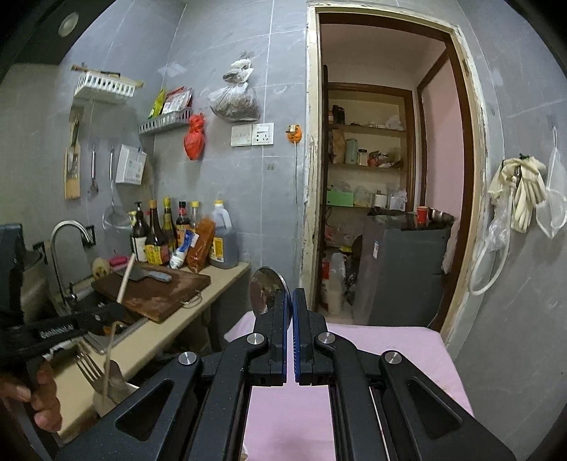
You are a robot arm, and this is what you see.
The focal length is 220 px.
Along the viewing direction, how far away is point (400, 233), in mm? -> Roughly 1040 millimeters
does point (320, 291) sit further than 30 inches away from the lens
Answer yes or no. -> Yes
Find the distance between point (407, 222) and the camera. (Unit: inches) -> Roughly 46.9 inches
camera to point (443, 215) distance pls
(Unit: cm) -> Roughly 104.0 centimeters
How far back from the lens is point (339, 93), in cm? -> Roughly 172.0 centimeters
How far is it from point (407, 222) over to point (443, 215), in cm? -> Roughly 24.7 centimeters
